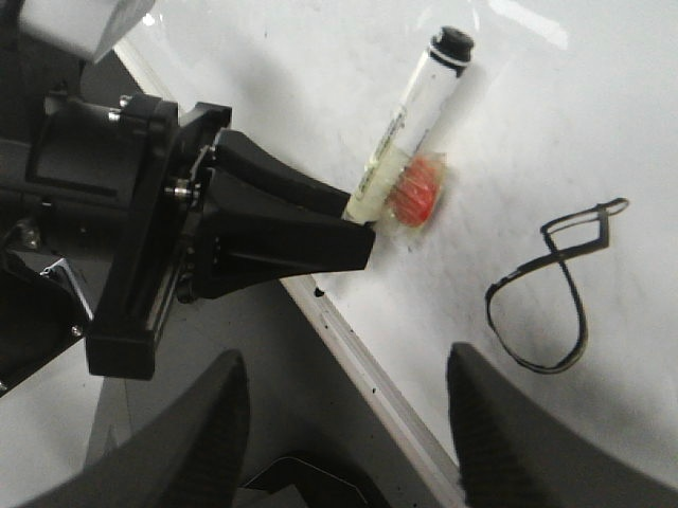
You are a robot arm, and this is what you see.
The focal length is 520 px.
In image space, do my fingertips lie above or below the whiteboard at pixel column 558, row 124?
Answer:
Below.
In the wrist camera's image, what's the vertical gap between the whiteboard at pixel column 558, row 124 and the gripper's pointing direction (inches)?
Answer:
Up by 1.8 in.
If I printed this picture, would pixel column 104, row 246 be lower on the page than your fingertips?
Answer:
No.
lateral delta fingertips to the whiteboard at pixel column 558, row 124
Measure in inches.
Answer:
Right by 3.0 in.
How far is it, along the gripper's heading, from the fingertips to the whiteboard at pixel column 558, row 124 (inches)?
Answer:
3.3 in.
